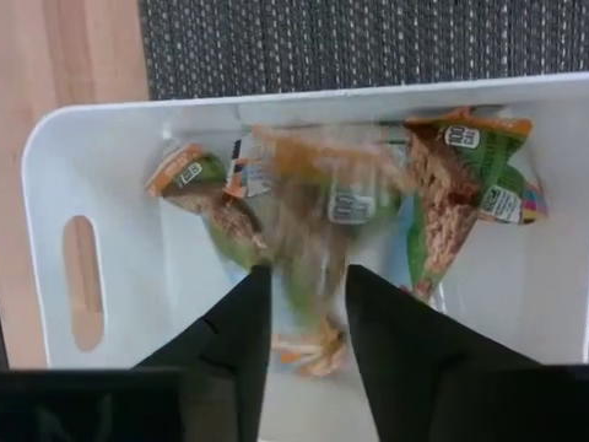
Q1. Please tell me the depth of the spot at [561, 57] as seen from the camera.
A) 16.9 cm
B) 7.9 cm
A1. A

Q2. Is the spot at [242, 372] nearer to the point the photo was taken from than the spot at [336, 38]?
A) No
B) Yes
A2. B

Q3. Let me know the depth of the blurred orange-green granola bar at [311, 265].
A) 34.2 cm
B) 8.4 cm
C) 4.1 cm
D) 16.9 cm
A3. D

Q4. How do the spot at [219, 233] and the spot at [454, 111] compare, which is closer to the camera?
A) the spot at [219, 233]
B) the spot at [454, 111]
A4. B

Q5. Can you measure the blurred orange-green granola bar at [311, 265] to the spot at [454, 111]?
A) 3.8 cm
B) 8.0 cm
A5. B

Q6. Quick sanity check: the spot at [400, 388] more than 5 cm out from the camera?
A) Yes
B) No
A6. A

